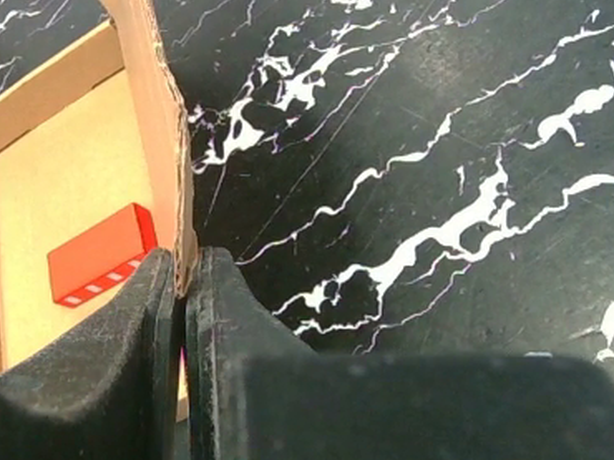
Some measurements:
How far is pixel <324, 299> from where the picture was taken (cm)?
26.5cm.
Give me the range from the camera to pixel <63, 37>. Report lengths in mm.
394mm.
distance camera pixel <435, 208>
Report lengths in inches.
10.1in.
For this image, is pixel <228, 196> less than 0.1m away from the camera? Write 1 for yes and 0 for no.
0
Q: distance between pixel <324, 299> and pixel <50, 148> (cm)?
19.7cm.
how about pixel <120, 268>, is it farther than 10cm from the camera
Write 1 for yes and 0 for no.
1
